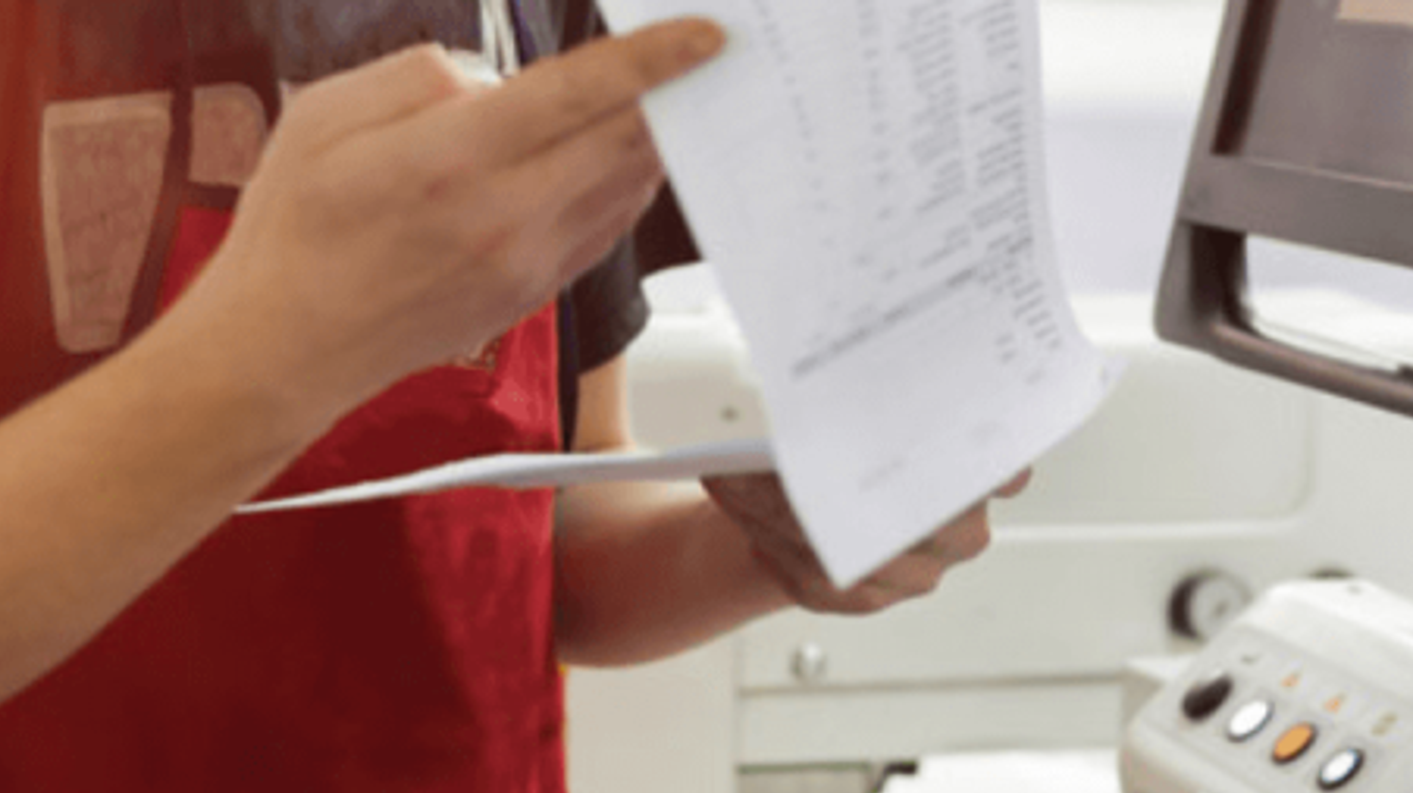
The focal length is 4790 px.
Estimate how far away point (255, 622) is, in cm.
199.1
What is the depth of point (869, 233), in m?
1.613
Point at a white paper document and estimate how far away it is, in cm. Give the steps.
Pixel: (543, 474)
Endpoints: (236, 512), (769, 452)
Size in pixels = sqrt((769 - 236)^2 + (512 - 452)^2) = 536 px
True size ≈ 18.5 cm
Distance from the camera = focal length * true size / size in pixels = 4790 * 18.5 / 536 = 165.3 cm
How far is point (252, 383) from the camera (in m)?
1.625
